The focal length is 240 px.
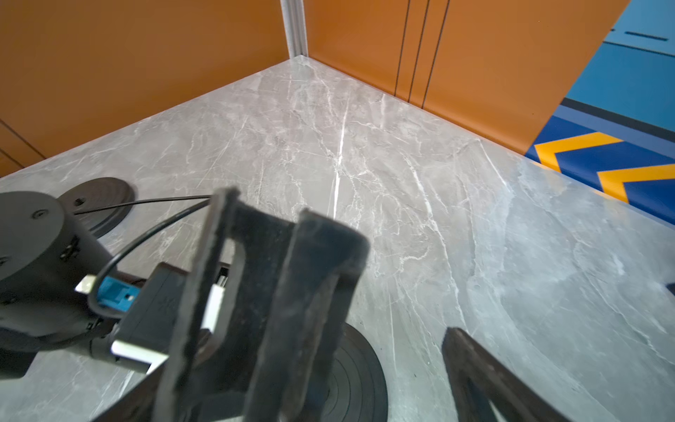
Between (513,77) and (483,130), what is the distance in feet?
0.29

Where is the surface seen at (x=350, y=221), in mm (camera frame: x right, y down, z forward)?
(27, 19, 316)

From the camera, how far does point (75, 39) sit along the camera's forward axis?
41.3cm

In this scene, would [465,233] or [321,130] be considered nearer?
[465,233]

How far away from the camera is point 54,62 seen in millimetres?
411

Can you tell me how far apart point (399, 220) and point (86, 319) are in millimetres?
299

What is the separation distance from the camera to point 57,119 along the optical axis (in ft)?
1.48

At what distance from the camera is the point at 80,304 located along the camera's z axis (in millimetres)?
142

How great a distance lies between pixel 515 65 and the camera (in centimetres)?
35.1

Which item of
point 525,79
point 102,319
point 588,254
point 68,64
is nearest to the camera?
point 102,319

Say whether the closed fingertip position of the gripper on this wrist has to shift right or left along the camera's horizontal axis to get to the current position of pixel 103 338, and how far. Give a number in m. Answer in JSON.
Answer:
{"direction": "left", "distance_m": 0.153}

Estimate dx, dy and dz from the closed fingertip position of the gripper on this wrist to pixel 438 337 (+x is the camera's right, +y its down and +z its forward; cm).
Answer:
(10.4, 6.8, 13.4)

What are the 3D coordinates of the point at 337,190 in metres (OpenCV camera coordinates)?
(0.010, -0.023, 0.351)

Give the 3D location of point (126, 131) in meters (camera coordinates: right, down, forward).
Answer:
(-0.410, -0.140, 0.475)

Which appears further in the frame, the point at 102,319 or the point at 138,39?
the point at 138,39

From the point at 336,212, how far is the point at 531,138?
1.122ft

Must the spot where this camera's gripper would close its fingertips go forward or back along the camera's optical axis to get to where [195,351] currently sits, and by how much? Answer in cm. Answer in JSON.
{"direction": "back", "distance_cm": 4.0}

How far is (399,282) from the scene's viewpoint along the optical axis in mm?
263

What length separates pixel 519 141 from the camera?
40.0 cm

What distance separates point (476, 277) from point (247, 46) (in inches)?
26.86

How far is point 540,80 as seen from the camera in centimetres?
33.8

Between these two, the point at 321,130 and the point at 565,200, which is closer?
the point at 565,200

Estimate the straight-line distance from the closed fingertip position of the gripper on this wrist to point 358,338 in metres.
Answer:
0.14

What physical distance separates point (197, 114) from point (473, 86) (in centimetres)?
53.5

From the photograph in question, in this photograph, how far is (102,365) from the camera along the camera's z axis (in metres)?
0.23

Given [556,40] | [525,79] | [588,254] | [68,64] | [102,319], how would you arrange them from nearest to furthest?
[102,319], [588,254], [556,40], [525,79], [68,64]

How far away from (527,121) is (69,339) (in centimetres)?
57.0
